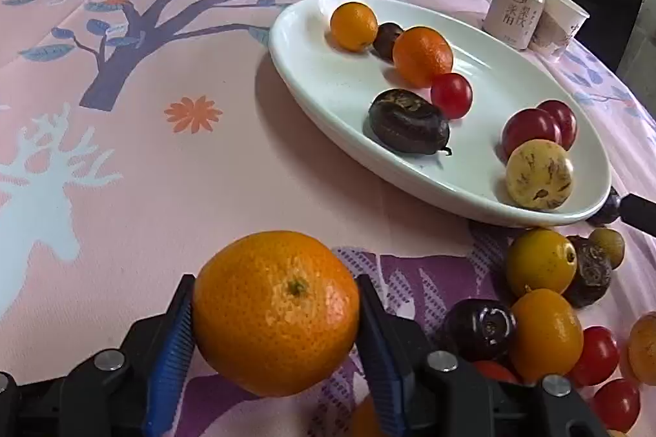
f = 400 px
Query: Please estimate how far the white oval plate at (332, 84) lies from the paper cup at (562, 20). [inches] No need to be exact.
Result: approx 14in
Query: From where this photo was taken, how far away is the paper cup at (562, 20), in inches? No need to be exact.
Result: It's 14in away.
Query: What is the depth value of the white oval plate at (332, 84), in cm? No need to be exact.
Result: The camera is 25cm from the white oval plate at (332, 84).
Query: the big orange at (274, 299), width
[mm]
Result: Approximately 43mm.
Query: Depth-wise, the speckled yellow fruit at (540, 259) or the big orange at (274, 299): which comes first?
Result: The big orange is the nearer one.
